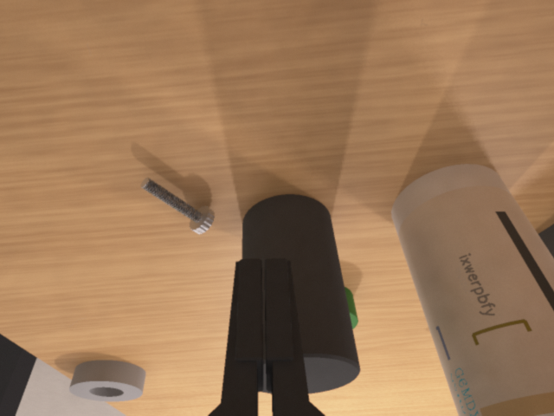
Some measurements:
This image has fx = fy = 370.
1. Tell me the distance between the camera and the bottle located at 502,304. Reply in plain English.
Measured from the camera, the bottle located at 502,304 is 5.3 inches away.
2. Depth ordering question: the cylinder located at 314,282 in front of point 126,341 relative to the camera?
Yes.
3. How far would I have to move to get from the bottle located at 502,304 to the bolt located at 196,217 in a straight line? Reply in plain English.
Taking depth into account, the bottle located at 502,304 and the bolt located at 196,217 are 5.3 inches apart.
4. Are the camera and the bolt located at 196,217 less than 16 inches apart?
Yes.
5. Okay, point 353,165 versus point 52,99: which one's closer to the camera? Reply in plain English.
Comparing point 353,165 with point 52,99, the nearer to the camera is point 52,99.
